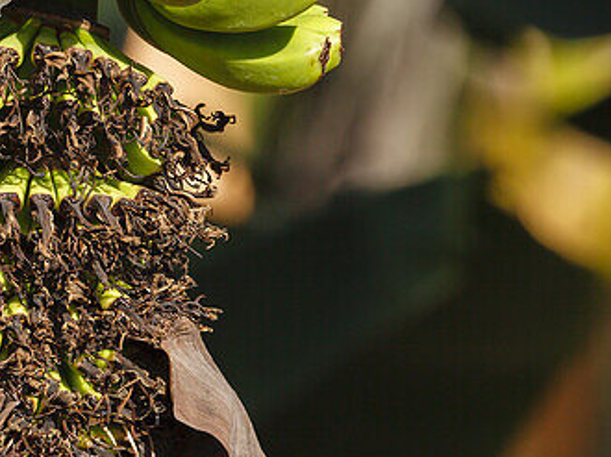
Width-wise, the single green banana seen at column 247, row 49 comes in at 1 in.
